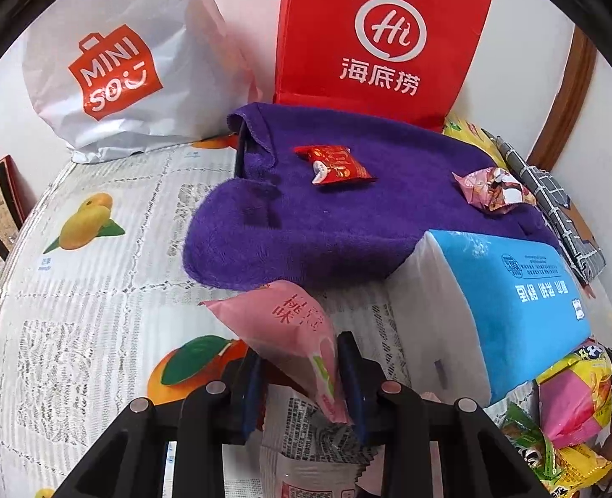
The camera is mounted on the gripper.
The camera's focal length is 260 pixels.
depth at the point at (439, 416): 58 millimeters
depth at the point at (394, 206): 212 millimeters
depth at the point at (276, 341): 84 millimeters
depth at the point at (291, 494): 60 millimeters
